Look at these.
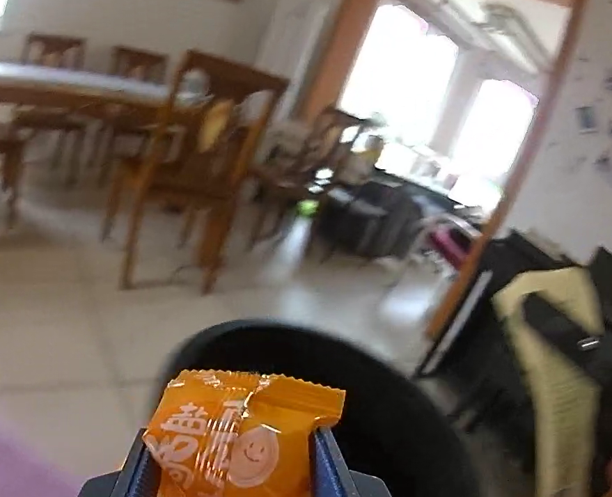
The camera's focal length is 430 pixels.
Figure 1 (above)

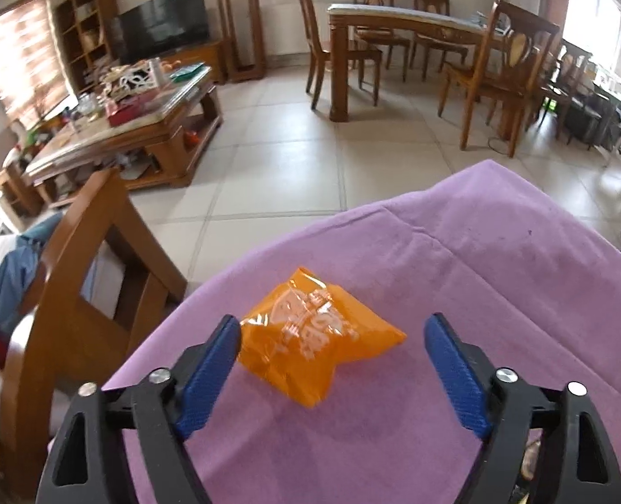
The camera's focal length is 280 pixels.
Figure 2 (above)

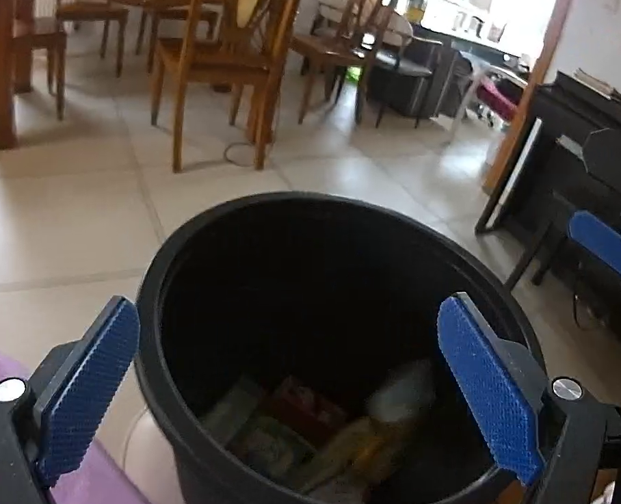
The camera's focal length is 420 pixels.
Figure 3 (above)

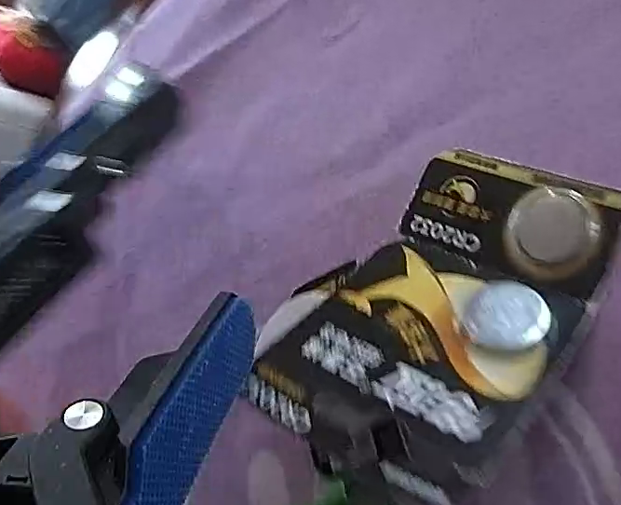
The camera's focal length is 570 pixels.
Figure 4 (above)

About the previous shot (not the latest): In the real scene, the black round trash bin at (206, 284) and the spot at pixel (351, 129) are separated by 2.33 m, point to point.
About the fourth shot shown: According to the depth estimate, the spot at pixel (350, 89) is 0.18 m from the camera.
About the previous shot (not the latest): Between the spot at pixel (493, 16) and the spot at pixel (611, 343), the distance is 3.38 m.
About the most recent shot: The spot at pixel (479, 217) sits 0.14 m from the camera.
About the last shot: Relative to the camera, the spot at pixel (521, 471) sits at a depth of 0.12 m.
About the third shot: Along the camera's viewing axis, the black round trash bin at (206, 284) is 0.29 m out.
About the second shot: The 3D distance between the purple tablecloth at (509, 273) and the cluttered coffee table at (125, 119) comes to 1.67 m.
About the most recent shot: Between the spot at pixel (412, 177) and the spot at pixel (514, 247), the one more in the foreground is the spot at pixel (514, 247).
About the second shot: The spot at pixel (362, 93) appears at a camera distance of 1.98 m.
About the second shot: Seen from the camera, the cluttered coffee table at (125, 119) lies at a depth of 1.14 m.
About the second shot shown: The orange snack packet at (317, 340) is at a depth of 0.13 m.
